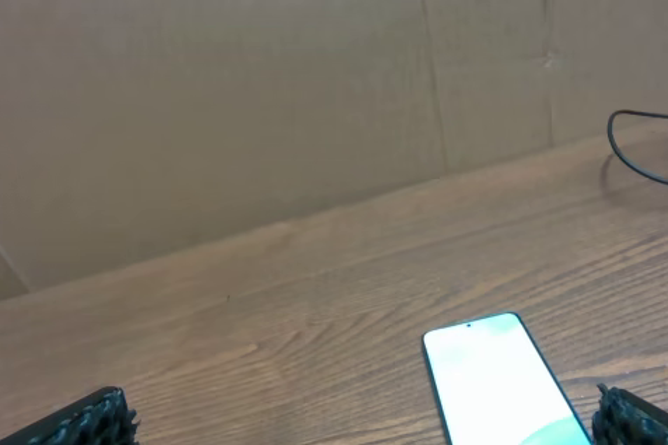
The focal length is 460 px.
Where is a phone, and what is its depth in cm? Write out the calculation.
Pixel: (520, 440)
Edge pixels: (449, 434), (568, 403)
Span in pixels = √((568 − 449)² + (434 − 403)²) = 123 px
Real span ≈ 7.2 cm
Depth = focal length × real span ÷ span in pixels = 460 × 7.2 ÷ 123 = 26.9 cm
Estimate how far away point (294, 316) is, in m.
0.428
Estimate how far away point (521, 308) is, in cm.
36.0
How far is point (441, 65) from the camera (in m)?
0.563
